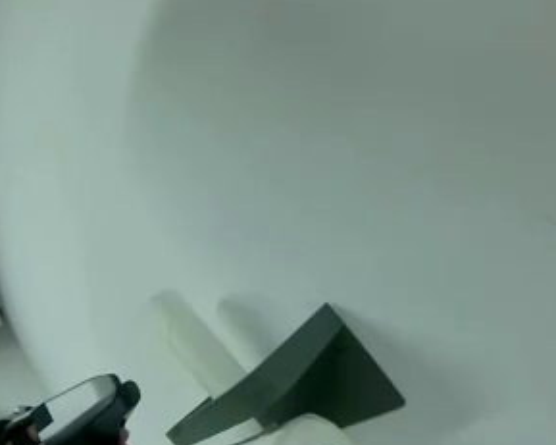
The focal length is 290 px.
How much distance lies between the spot at pixel x=297, y=316 and the holder @ x=291, y=372, point to point?
A. 13 centimetres
B. 7 centimetres
B
please estimate depth for the holder @ x=291, y=372
A. 78 centimetres
B. 14 centimetres
C. 25 centimetres
D. 44 centimetres
B
Need to know the nearer one: the spot at pixel x=95, y=334 or the spot at pixel x=297, y=316.
A. the spot at pixel x=95, y=334
B. the spot at pixel x=297, y=316
B
how far away is the spot at pixel x=278, y=120 from the camera in this shot
A. 19 centimetres
B. 54 centimetres
C. 11 centimetres
D. 32 centimetres
A
